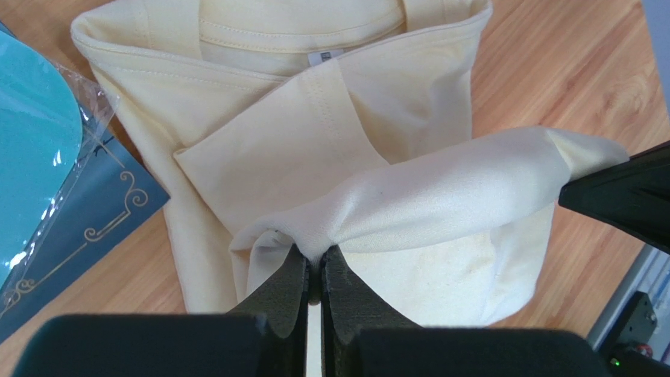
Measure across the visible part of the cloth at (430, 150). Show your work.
True size ≈ 26.1 cm
Opposite edges: (134, 143), (626, 155)
Apparent size = √((626 − 134)² + (155 − 143)²) = 492 px
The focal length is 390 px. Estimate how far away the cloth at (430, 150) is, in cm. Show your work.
Distance = focal length × true size / apparent size = 390 × 26.1 / 492 = 20.7 cm
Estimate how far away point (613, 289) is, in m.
0.454
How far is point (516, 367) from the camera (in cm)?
3.1
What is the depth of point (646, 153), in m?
0.196
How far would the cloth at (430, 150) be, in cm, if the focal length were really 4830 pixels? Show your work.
Distance = focal length × true size / apparent size = 4830 × 26.1 / 492 = 256.2 cm
